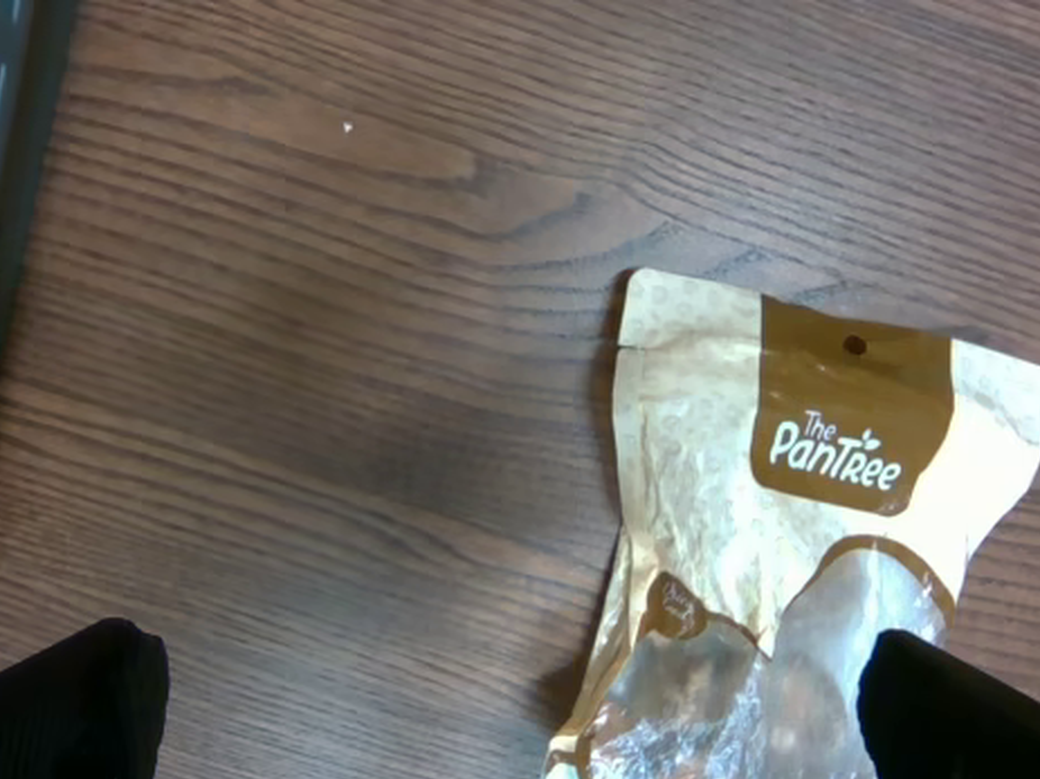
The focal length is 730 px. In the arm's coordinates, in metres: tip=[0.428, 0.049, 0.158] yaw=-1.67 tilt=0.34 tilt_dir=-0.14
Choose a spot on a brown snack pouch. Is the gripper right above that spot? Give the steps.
Brown snack pouch: at (827, 436)
Going straight down, the gripper lands at: (496, 447)
Gap right in the picture ≈ 0.102 m
Gap up in the picture ≈ 0.010 m
Picture right, in the arm's axes = (cos(yaw), sin(yaw)) = (cos(-1.67), sin(-1.67)) = (-0.099, -0.995)
Picture up, in the arm's axes = (-sin(yaw), cos(yaw)) = (0.995, -0.099)
Move = gap right * picture right + gap up * picture up = 0.102 * (-0.099, -0.995) + 0.010 * (0.995, -0.099) = (0.000, -0.102) m
Goal = tip + move = (0.428, 0.049) + (0.000, -0.102) = (0.428, -0.053) m
Length of the move = sqrt(0.000^2 + (-0.102)^2) = 0.102 m
Lined up (within 0.02 m)? 0.102 >= 0.02, so no
